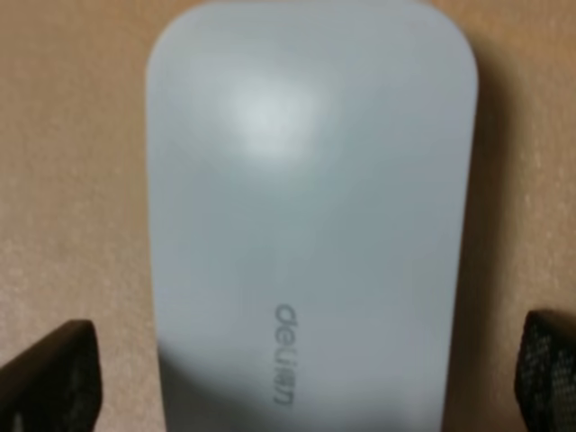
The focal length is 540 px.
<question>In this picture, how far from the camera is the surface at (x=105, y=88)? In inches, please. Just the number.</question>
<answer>5.2</answer>
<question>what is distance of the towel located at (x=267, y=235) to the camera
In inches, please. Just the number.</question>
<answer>not in view</answer>
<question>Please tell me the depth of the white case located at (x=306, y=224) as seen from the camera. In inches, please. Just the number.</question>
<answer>3.9</answer>
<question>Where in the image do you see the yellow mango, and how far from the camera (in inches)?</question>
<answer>not in frame</answer>
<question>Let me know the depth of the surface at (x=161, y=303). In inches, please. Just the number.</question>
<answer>4.4</answer>
